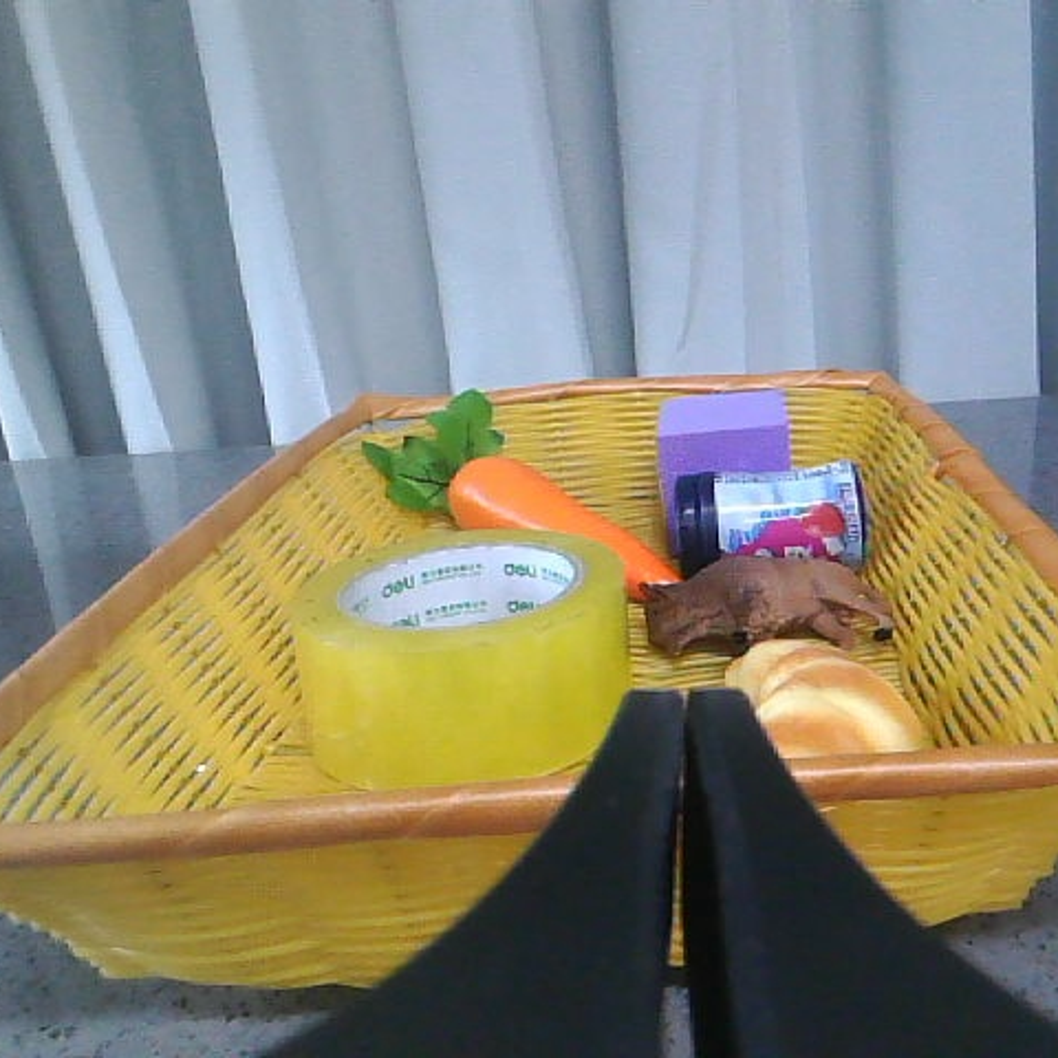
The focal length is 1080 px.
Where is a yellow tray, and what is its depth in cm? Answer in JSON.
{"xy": [168, 827], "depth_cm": 20.6}
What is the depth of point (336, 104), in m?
0.69
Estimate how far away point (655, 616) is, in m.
0.41
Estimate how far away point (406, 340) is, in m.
0.76
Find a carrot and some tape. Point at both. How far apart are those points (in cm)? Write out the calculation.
Carrot: pixel (452, 472), depth ≈ 53.1 cm
Tape: pixel (461, 655), depth ≈ 31.3 cm
Offset across the image ≈ 7.6 cm
Depth offset = 53.1 − 31.3 = 21.8 cm
Distance = √(offset across the image² + depth offset²) = √(7.6² + 21.8²) = 23.1 cm
